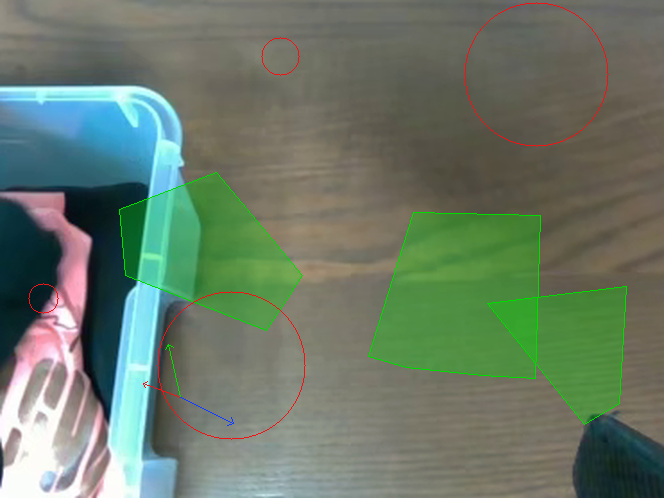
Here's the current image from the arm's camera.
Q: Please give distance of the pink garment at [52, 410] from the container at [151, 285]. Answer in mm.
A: 100
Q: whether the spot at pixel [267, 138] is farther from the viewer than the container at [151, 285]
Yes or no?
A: yes
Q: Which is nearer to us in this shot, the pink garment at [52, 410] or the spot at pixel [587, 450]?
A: spot at pixel [587, 450]
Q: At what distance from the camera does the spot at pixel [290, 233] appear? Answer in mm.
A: 405
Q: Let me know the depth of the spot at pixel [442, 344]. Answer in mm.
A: 384
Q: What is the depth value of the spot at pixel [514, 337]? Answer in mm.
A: 385
